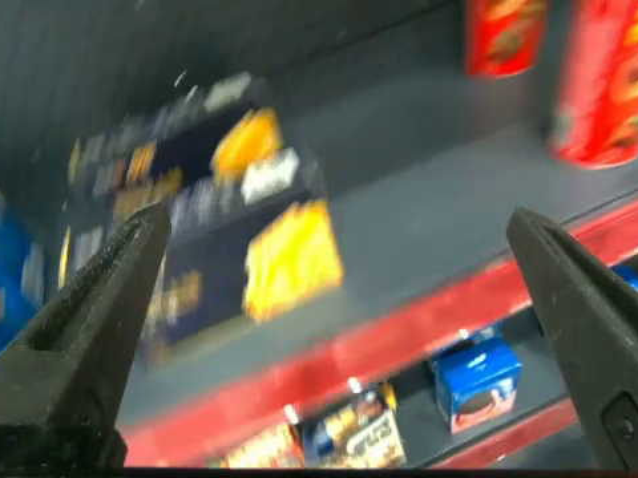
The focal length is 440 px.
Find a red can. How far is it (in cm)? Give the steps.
Pixel: (507, 21)
Edges: (467, 38), (541, 38)
Size in pixels = 541 − 467 = 74 px
Physical size ≈ 7.4 cm
Depth = focal length × physical size ÷ size in pixels = 440 × 7.4 ÷ 74 = 44.0 cm
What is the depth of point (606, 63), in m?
0.288
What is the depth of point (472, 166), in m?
0.375
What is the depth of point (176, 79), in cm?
45.8
